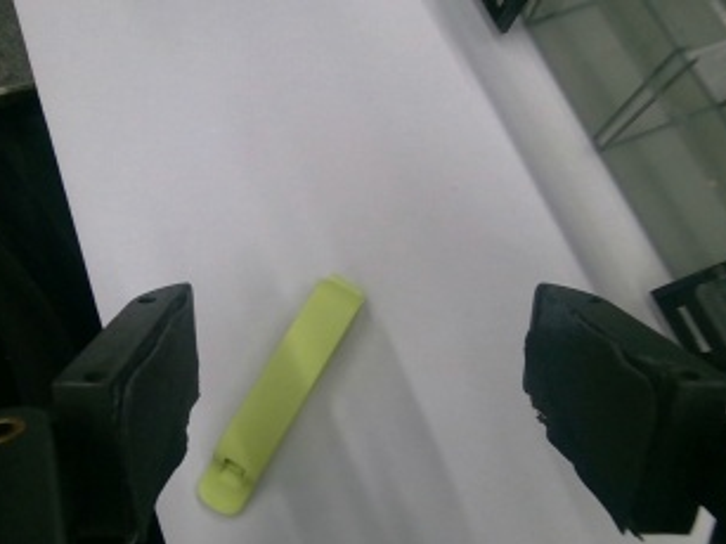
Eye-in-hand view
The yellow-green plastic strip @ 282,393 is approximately 0.5 inches in width.
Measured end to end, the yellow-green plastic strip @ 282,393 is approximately 2.7 inches.
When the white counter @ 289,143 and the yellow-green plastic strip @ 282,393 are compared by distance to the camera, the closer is the yellow-green plastic strip.
